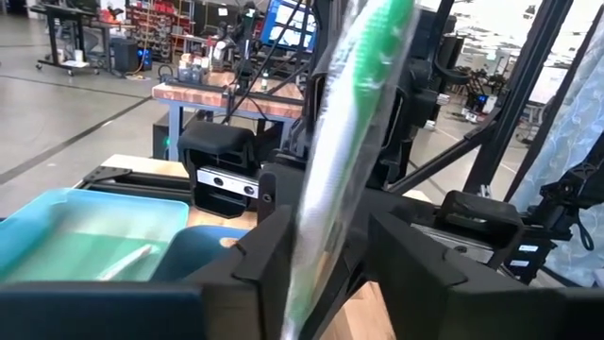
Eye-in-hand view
How much space is there between your fingertips and the green-bristled toothbrush at (372, 42), in mm? Answer: 64 millimetres.
